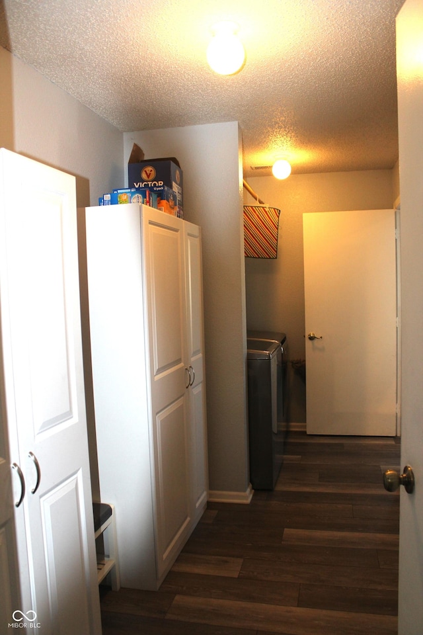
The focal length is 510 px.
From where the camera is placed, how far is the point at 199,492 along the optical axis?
3070 mm

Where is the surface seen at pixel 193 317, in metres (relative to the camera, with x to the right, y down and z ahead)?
(-0.11, 0.00, 2.97)

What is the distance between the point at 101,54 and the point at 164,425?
1.70m

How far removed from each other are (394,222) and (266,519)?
9.18 ft

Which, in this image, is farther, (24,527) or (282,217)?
(282,217)

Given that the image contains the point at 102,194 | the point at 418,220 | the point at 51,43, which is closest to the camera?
the point at 418,220

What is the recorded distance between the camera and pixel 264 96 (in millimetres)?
2738

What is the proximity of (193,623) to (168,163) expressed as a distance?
88.8 inches

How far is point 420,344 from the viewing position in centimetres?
106

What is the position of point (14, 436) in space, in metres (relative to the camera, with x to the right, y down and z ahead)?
(-0.55, 0.33, 1.43)

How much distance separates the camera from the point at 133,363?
231 centimetres

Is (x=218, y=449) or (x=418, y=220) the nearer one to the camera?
(x=418, y=220)

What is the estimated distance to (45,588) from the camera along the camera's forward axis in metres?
1.54

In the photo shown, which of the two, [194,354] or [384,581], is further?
[194,354]

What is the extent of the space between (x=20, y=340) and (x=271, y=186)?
153 inches

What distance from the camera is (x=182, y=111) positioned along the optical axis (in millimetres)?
2945

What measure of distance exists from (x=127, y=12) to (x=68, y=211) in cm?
78

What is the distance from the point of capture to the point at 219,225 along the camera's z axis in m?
3.25

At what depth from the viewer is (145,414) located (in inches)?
91.2

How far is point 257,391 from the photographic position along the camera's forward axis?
3424 millimetres

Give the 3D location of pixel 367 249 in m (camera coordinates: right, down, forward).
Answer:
(1.39, -0.61, 4.52)

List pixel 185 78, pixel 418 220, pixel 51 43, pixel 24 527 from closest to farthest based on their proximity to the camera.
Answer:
pixel 418 220 → pixel 24 527 → pixel 51 43 → pixel 185 78

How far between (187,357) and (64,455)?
1.28m
